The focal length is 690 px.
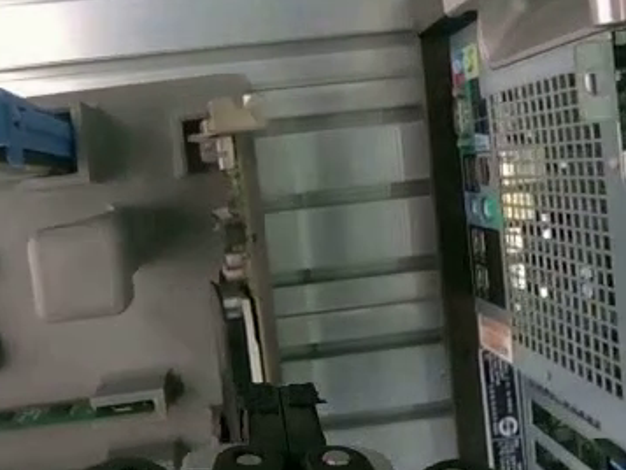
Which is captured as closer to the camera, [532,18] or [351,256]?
[532,18]

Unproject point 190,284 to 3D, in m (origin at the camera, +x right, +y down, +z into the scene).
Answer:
(-0.063, 0.025, 0.349)

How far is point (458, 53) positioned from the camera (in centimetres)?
33.8

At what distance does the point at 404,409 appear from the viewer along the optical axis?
383mm

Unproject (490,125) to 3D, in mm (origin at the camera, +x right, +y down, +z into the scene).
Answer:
(79, -49, 316)

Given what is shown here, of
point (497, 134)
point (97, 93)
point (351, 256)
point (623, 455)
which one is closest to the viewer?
point (623, 455)

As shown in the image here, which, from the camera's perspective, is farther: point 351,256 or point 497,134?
point 351,256

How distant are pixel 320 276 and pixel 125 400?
11.7 cm

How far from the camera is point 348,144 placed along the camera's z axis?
366mm

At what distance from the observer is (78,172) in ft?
0.990

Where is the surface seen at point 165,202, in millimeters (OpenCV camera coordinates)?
(-75, -16, 344)

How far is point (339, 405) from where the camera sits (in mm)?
377

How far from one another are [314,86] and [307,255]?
0.291ft

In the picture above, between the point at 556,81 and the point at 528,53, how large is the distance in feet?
0.079

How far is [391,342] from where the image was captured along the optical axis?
379 mm

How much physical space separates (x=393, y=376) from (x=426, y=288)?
0.050 metres

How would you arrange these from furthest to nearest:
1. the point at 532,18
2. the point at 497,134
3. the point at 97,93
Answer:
the point at 97,93, the point at 497,134, the point at 532,18

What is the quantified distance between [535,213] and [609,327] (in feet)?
0.193

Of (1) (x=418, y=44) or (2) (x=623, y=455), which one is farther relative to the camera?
(1) (x=418, y=44)

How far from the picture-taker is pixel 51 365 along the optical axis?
13.46 inches

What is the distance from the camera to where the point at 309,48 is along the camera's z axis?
0.359 m

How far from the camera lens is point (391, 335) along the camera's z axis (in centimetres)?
37.8

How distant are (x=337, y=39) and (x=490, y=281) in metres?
0.145
